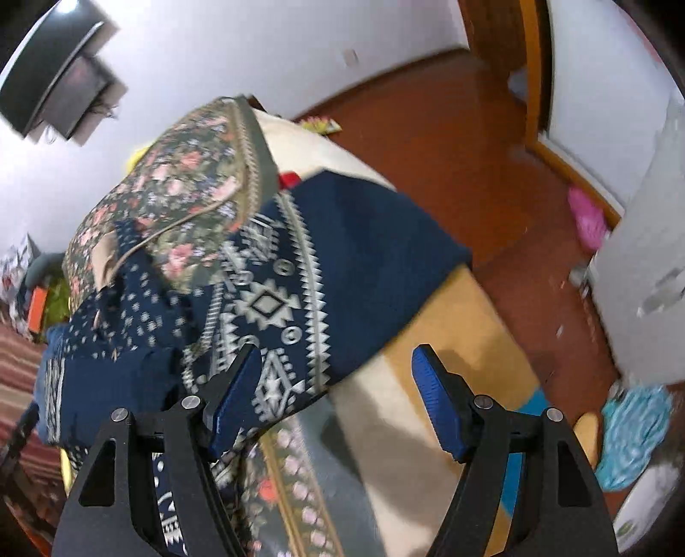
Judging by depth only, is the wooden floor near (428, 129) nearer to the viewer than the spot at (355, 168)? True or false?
False

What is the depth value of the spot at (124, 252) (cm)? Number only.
30.0

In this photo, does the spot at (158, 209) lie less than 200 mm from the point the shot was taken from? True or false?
False

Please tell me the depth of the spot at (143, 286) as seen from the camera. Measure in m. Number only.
0.255

